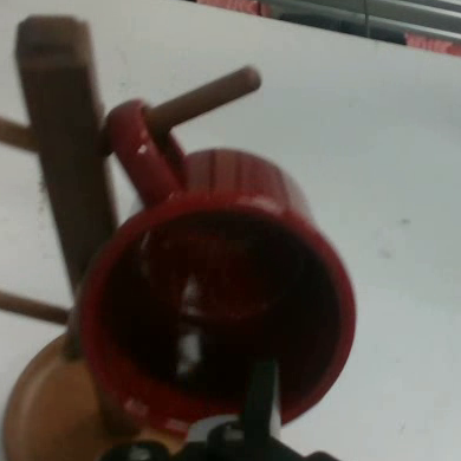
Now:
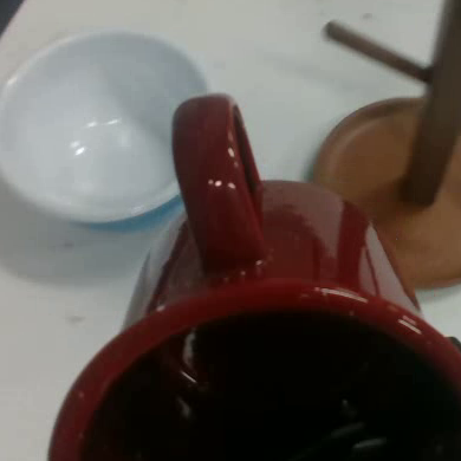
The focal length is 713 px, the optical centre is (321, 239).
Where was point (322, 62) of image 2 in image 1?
[39, 282]
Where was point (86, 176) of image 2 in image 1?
out of view
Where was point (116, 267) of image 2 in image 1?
out of view
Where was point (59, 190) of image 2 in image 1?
out of view
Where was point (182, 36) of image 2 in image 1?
out of view
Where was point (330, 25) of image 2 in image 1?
out of view
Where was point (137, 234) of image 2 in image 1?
out of view
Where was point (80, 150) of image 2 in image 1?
out of view
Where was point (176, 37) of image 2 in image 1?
out of view
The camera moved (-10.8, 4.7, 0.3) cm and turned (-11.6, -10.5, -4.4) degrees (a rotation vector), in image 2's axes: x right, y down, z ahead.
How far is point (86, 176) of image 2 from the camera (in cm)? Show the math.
In image 1: out of view, so can't triangulate
Depth by eye ≈ 49.0 cm
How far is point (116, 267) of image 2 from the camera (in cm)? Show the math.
In image 1: out of view, so can't triangulate
Depth by eye ≈ 48.6 cm
